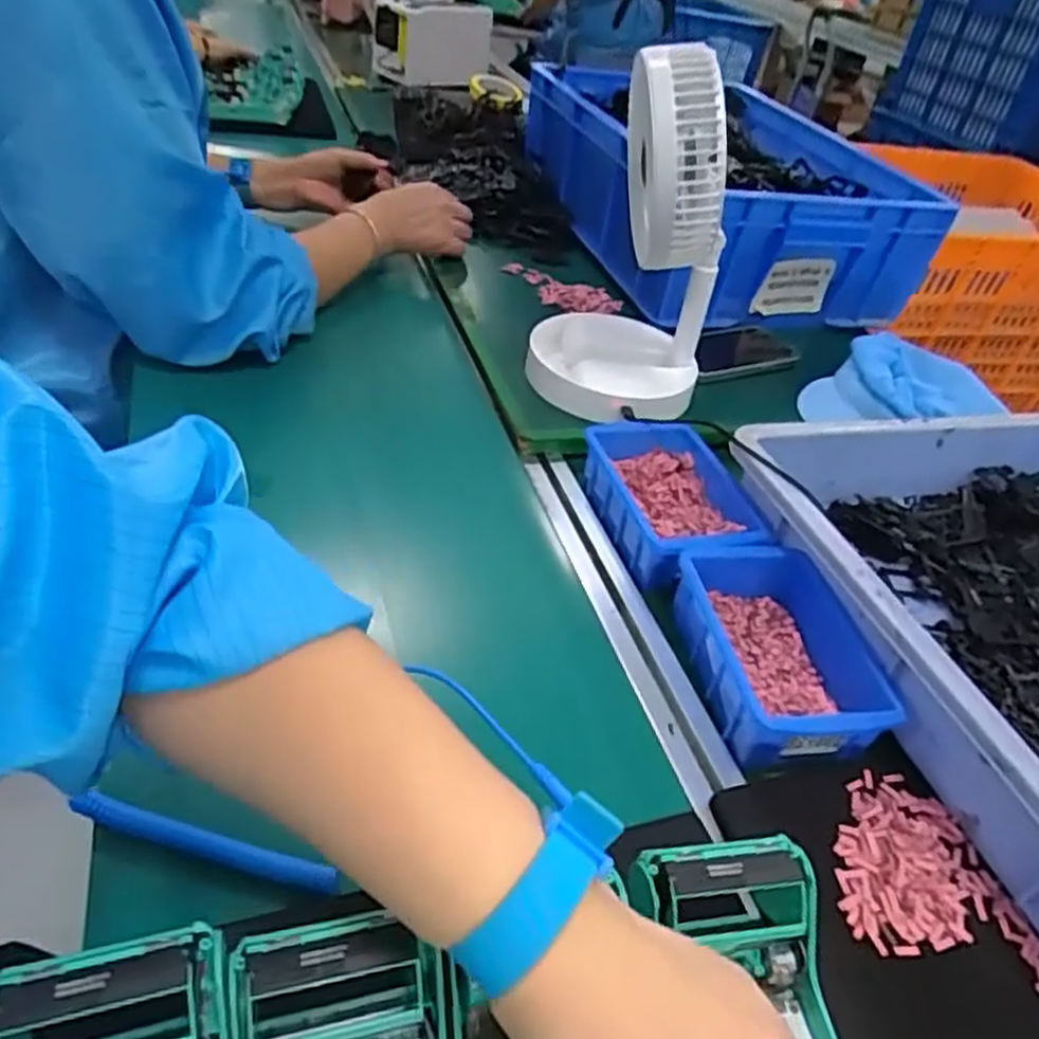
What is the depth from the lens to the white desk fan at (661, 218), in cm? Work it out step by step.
Opposite edges: (675, 45), (599, 424)
Actual span across the line of sight ≈ 33.0 cm
Span in pixels = √((675 - 599)² + (424 - 45)²) = 387 px
Focal length ≈ 790 px
Distance from the camera = focal length · actual span / span in pixels = 790 · 33.0 / 387 = 67.4 cm
